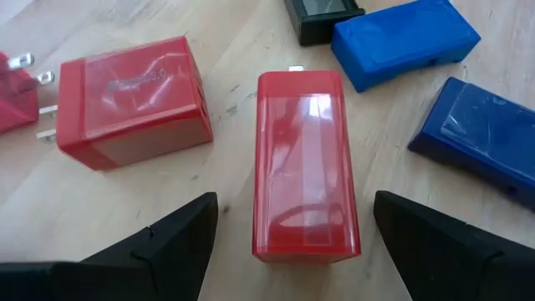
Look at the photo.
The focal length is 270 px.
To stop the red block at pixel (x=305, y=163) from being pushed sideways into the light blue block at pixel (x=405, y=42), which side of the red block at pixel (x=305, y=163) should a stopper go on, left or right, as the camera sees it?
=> right
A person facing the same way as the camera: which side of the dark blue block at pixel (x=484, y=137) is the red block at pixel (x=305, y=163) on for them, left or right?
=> left
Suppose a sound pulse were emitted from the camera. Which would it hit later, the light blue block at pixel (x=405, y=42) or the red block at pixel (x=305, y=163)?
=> the light blue block
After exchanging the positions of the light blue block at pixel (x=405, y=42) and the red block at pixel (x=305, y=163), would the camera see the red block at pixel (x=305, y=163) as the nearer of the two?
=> no
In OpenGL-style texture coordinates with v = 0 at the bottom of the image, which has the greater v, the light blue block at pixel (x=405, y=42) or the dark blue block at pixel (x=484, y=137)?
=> the light blue block
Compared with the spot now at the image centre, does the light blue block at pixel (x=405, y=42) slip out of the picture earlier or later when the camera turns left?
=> earlier
